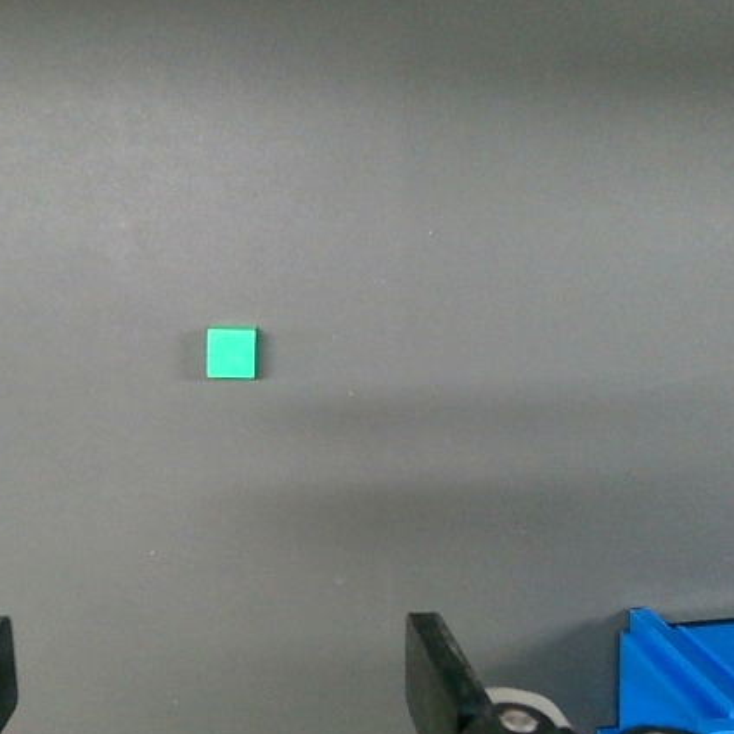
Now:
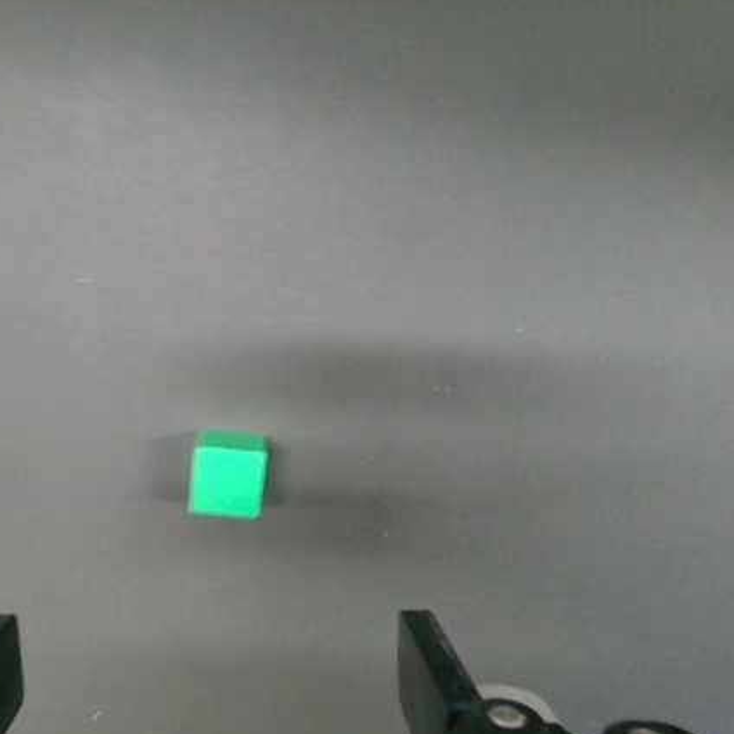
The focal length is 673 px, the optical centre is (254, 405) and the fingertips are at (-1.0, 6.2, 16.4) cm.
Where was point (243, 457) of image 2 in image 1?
[241, 335]
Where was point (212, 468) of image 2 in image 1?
[219, 342]
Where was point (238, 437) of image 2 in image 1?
[236, 326]
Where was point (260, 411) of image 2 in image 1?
[252, 308]
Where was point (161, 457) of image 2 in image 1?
[183, 345]
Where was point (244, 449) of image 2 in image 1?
[242, 329]
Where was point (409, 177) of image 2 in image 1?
[339, 134]
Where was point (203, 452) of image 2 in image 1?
[213, 332]
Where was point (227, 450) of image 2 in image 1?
[230, 330]
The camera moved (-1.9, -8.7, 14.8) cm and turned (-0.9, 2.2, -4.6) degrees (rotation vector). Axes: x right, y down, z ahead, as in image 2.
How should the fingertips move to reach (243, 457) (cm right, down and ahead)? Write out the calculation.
Match in image 1: (241, 335)
Lens distortion: small
Corrected for the turn = (241, 335) rotated by (0.9, -2.2, 4.6) degrees = (221, 322)
Disparity in y = 322 - 457 = -135 px
Pixels from centre = 322 - 405 = -83 px
Depth = (focal length * move down - pixels from centre * move ahead) / disparity = (673 * (-8.7) - (-83) * 14.8) / (-135) = (-5855.1 - (-1228.4)) / (-135) = -4626.7 / (-135) = 34.3 cm
Right of the camera = (x - centre x) * depth / focal length = (243 - 254) * 34.3 / 673 = -0.6 cm
Down from the camera = (y - centre y) * depth / focal length = (457 - 405) * 34.3 / 673 = 2.7 cm
From the fingertips = (right, down, depth) - fingertips = (-0.6, 2.7, 34.3) - (-1.0, 6.2, 16.4) = (0.4, -3.5, 17.9) cm
Between the fingers? no
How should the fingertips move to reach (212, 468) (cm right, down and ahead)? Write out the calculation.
Match in image 1: (219, 342)
Lens distortion: small
Corrected for the turn = (219, 342) rotated by (0.9, -2.2, 4.6) degrees = (199, 327)
Disparity in y = 327 - 468 = -141 px
Pixels from centre = 327 - 405 = -78 px
Depth = (focal length * move down - pixels from centre * move ahead) / disparity = (673 * (-8.7) - (-78) * 14.8) / (-141) = (-5855.1 - (-1154.4)) / (-141) = -4700.7 / (-141) = 33.3 cm
Right of the camera = (x - centre x) * depth / focal length = (212 - 254) * 33.3 / 673 = -2.1 cm
Down from the camera = (y - centre y) * depth / focal length = (468 - 405) * 33.3 / 673 = 3.1 cm
From the fingertips = (right, down, depth) - fingertips = (-2.1, 3.1, 33.3) - (-1.0, 6.2, 16.4) = (-1.1, -3.1, 16.9) cm
Between the fingers? no
